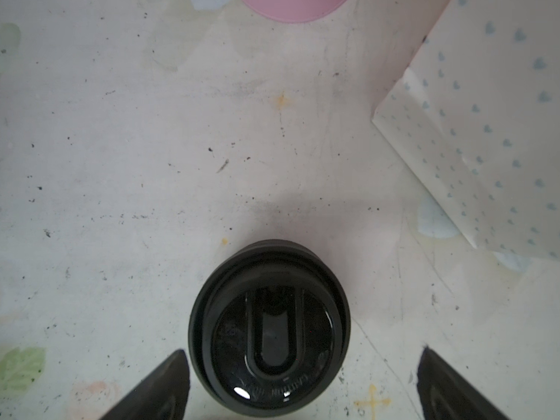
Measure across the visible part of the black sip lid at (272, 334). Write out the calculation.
Physical size ~ 8.1 cm
Edge pixels: (212, 273), (325, 387)
Apparent size = sqrt((325 - 212)**2 + (387 - 273)**2) = 161 px
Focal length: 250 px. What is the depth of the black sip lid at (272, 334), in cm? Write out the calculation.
Depth = focal length * physical size / apparent size = 250 * 8.1 / 161 = 12.6 cm
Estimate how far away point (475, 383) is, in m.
0.177
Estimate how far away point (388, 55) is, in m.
0.177
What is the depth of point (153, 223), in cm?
17.8
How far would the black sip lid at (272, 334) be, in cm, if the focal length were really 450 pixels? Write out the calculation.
Depth = focal length * physical size / apparent size = 450 * 8.1 / 161 = 22.6 cm
